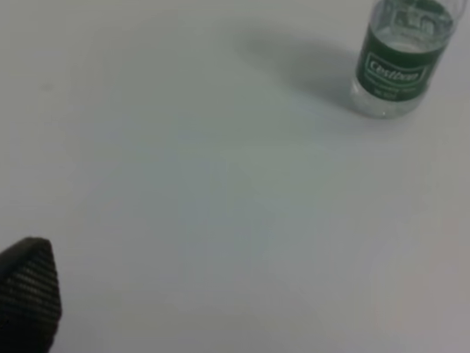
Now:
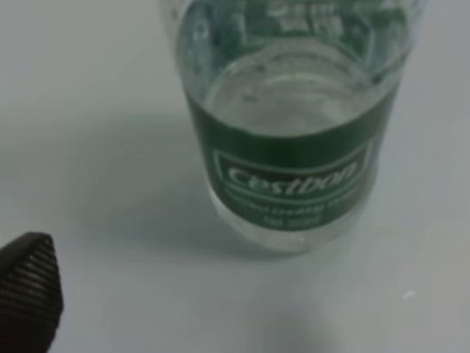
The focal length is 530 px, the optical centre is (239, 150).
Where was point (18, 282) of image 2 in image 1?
on the gripper
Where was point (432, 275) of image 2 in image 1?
[437, 159]
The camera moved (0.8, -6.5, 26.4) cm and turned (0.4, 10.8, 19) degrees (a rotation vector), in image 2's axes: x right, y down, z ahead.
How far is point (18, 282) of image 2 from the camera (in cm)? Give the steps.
Match in image 1: it moves with the camera, so can't triangulate
Estimated depth ≈ 10.0 cm
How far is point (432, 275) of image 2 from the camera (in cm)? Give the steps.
Match in image 1: (437, 159)
Lens distortion: small
Corrected for the turn = (437, 159) rotated by (-0.4, -10.8, -19) degrees = (324, 116)
Disparity in y = 116 - 275 = -159 px
Pixels from centre = 116 - 150 = -34 px
Depth = (focal length · move down - pixels from centre · move ahead) / disparity = (530 · (-6.5) - (-34) · 26.4) / (-159) = (-3445 - (-897.6)) / (-159) = -2547.4 / (-159) = 16.0 cm
